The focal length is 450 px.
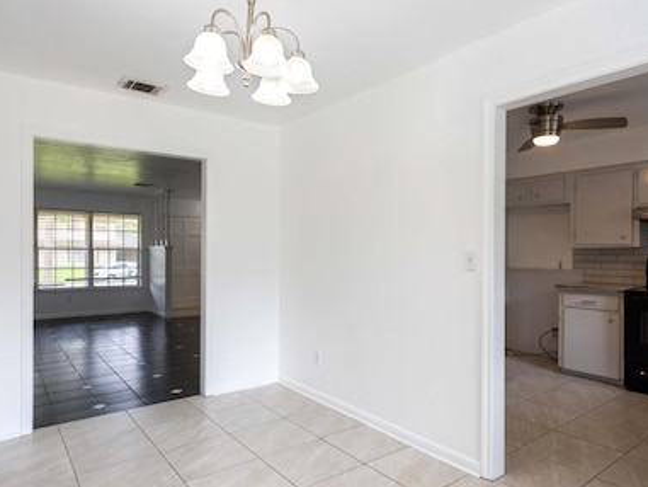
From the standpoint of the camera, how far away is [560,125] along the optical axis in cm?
337

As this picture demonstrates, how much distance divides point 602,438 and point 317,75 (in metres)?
3.19

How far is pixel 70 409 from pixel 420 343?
2.92 meters

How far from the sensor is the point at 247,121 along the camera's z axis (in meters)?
4.21

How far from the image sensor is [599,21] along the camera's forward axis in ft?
6.73

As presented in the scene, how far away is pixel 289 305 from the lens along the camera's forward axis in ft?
13.9

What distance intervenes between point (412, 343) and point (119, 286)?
8.09 meters

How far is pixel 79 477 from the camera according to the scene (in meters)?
2.59

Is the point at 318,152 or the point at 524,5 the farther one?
the point at 318,152

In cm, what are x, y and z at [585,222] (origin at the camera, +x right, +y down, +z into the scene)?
(283, -22, 467)

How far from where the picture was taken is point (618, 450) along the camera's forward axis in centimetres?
280

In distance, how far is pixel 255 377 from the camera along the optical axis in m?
4.23

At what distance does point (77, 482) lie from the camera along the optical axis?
8.30 ft

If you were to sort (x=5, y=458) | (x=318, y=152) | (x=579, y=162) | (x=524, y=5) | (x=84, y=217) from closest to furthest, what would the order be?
(x=524, y=5), (x=5, y=458), (x=318, y=152), (x=579, y=162), (x=84, y=217)

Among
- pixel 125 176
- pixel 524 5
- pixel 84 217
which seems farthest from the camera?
pixel 84 217

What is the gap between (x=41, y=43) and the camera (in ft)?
8.92

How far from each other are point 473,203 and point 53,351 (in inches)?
226

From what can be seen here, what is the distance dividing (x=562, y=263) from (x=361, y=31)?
398 cm

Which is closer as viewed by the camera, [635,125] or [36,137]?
[36,137]

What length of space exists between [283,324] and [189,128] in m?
1.97

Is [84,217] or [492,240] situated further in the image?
[84,217]

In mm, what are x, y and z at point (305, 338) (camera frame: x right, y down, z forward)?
(-155, 854, 4016)

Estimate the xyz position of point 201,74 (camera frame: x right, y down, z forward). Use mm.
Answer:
(-484, -677, 1828)
